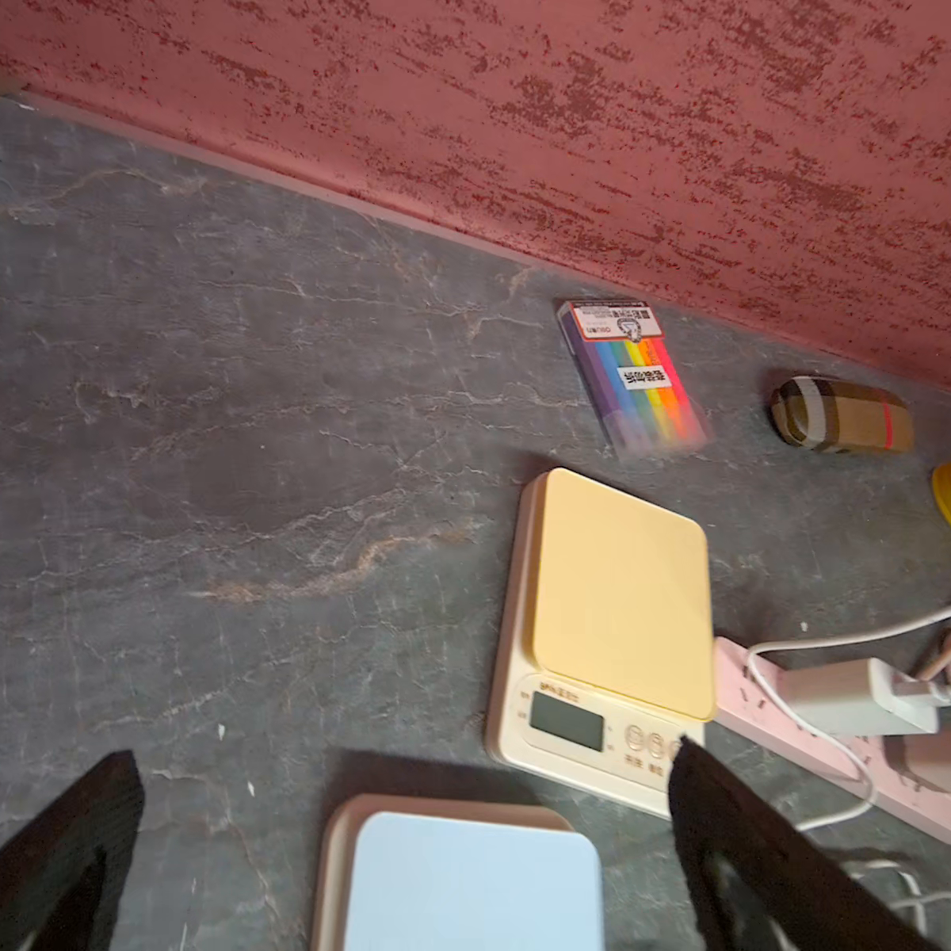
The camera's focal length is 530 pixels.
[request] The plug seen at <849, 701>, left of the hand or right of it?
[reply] right
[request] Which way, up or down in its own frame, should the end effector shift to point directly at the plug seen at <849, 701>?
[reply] down
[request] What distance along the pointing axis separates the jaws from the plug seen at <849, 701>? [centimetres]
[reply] 15.5
